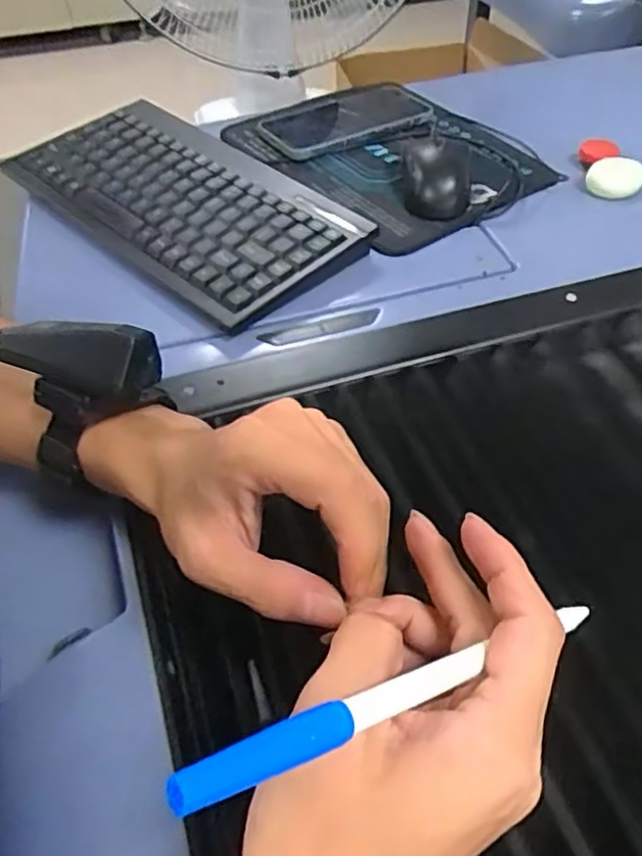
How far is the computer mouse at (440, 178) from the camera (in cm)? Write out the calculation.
Edges: (436, 135), (436, 221)
Real size ≈ 7.3 cm
Apparent size = 221 - 135 = 86 px
Focal length ≈ 670 px
Depth = focal length × real size / apparent size = 670 × 7.3 / 86 = 56.9 cm
